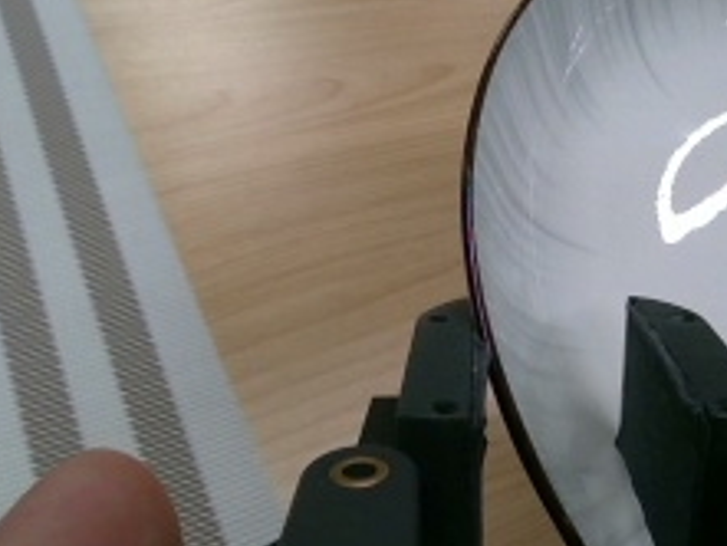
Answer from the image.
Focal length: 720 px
What's the camera-distance offset of the point at 182,149 beyond the point at 100,495?
Answer: 7.0 inches
What's the depth to the point at 452,162?
Answer: 10.6 inches
In this picture, how far from the camera is the point at 297,215?
Answer: 9.6 inches
Camera-to-point at 34,103 range?
Answer: 10.3 inches
nearer the camera? the point at 593,139 or the point at 662,314
Answer: The point at 662,314
